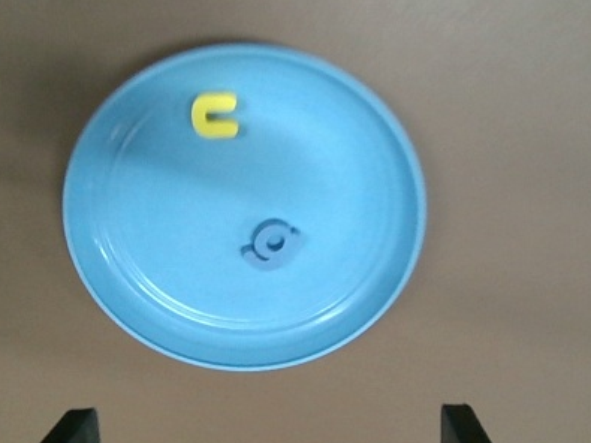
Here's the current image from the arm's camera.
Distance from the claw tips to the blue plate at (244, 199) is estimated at 18.3 cm.
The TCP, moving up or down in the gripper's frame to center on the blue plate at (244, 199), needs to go 4.2 cm up.
